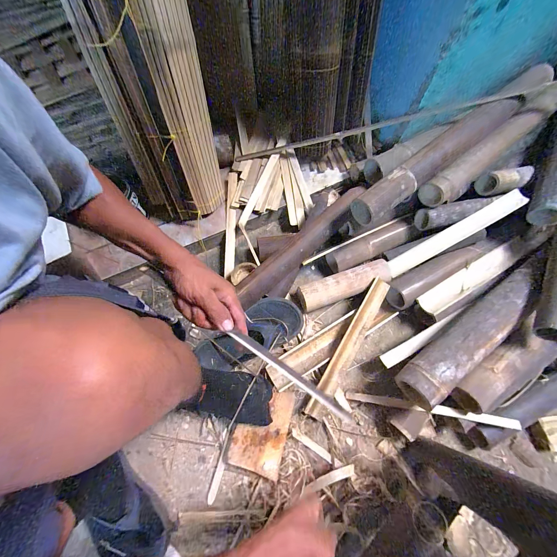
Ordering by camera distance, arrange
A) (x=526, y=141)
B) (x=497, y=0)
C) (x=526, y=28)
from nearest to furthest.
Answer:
(x=497, y=0), (x=526, y=28), (x=526, y=141)

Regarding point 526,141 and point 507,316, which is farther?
point 526,141

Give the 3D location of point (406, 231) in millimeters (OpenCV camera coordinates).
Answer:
(350, -127, 661)

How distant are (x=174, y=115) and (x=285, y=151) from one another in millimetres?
320

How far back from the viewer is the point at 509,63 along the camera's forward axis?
1.907 feet

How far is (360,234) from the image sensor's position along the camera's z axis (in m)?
0.662

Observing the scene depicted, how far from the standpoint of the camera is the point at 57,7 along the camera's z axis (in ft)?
1.455

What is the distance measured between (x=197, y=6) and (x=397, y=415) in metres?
0.862

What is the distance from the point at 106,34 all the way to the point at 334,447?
0.880 m

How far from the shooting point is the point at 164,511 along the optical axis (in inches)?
19.81

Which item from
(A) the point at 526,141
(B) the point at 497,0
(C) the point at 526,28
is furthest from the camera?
(A) the point at 526,141

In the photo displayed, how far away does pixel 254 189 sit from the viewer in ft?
2.259

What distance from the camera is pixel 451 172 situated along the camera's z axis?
1.880 ft

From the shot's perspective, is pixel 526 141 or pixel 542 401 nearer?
pixel 542 401

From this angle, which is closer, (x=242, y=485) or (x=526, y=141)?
(x=242, y=485)

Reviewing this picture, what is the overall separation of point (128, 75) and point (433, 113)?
719mm

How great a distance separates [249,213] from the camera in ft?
2.221

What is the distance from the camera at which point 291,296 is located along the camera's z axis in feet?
2.195

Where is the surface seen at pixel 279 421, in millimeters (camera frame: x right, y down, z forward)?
(3, 313, 530)

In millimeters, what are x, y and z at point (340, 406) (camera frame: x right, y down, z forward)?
(150, 307, 583)

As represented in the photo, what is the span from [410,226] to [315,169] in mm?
324

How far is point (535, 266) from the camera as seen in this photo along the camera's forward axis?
551 millimetres

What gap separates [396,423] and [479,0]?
846mm
